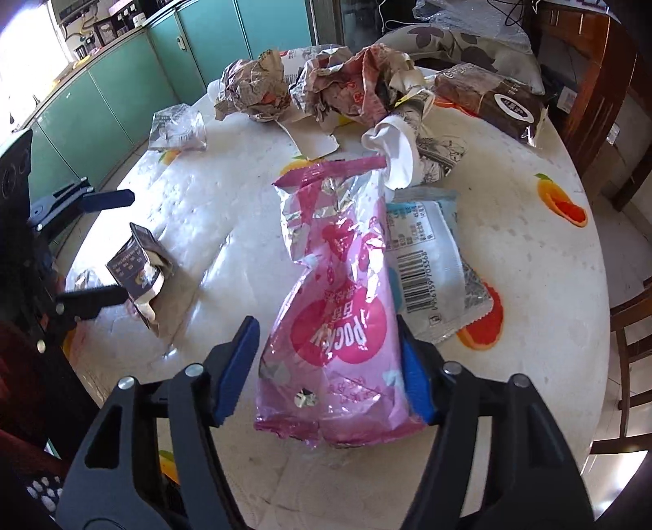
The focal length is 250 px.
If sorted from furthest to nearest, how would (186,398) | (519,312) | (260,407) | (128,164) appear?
1. (128,164)
2. (519,312)
3. (260,407)
4. (186,398)

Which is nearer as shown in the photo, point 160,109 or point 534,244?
point 534,244

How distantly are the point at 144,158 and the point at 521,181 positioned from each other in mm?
419

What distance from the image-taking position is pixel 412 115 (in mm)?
132

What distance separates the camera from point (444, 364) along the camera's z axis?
7.5 cm

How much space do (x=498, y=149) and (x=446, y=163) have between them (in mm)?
104

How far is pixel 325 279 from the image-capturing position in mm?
116

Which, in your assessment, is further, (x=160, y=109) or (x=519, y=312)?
(x=160, y=109)

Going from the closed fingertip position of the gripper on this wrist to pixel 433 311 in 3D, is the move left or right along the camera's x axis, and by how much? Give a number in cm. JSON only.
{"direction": "right", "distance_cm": 5.6}

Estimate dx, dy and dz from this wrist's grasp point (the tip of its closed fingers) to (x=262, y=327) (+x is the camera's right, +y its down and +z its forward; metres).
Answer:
(-0.036, 0.004, 0.005)

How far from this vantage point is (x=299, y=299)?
0.366 feet

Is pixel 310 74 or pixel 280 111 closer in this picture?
pixel 310 74

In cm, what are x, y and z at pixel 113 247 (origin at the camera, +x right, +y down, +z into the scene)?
(-20.3, -0.8, 17.8)

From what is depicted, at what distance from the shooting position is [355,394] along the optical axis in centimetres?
8.8

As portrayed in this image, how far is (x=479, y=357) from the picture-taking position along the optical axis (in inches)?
4.40

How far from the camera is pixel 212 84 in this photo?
9.05 inches

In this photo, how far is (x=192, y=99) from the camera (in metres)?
1.173

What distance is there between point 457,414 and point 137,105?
1.801 metres

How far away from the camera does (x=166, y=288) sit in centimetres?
15.2

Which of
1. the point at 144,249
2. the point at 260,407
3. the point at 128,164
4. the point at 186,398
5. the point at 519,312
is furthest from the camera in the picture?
the point at 128,164

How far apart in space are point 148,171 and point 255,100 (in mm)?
152

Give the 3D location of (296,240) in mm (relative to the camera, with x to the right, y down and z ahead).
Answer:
(-14, -8, 130)

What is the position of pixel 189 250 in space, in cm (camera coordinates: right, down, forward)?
(-9.9, -0.4, 16.5)

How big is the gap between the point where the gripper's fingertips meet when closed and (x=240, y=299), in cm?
5.5

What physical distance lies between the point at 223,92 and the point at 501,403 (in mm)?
301

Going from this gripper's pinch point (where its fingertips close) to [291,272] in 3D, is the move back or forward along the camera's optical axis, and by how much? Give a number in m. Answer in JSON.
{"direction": "forward", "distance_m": 0.020}

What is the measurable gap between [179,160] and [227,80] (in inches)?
3.87
